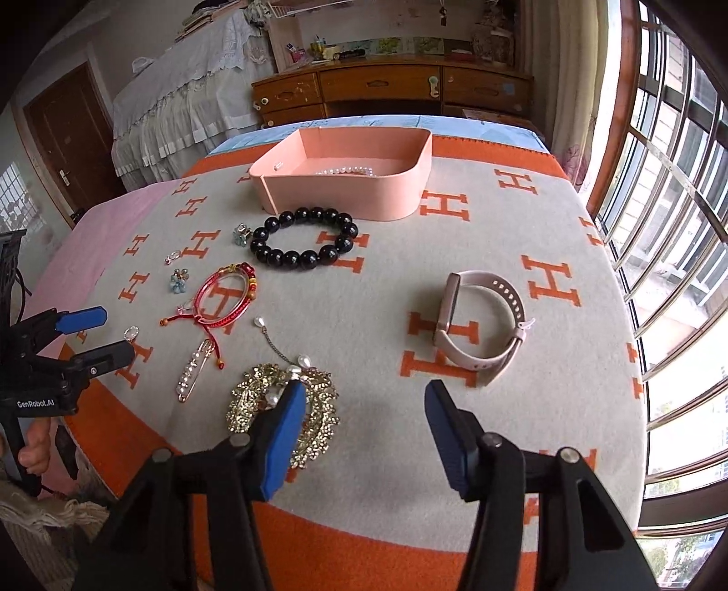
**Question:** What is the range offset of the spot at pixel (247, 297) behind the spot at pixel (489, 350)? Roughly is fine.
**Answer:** 4 cm

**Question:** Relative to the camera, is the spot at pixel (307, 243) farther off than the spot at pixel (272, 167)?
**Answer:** nope

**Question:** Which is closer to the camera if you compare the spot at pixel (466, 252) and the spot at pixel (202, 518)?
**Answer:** the spot at pixel (202, 518)

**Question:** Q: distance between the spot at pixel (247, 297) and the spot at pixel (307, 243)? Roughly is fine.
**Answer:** 7 cm

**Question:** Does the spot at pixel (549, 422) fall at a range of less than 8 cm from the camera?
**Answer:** nope

